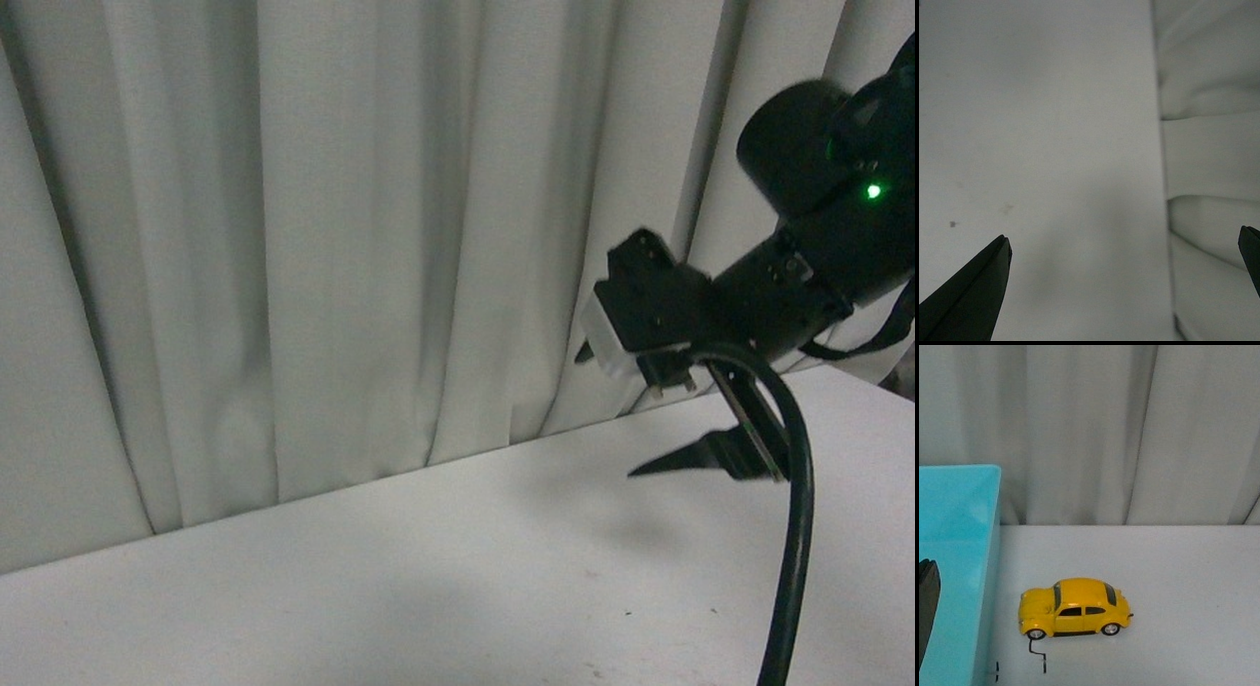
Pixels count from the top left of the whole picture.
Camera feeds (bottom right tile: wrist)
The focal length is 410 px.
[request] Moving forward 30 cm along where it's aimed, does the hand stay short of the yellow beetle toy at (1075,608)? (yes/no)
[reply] no
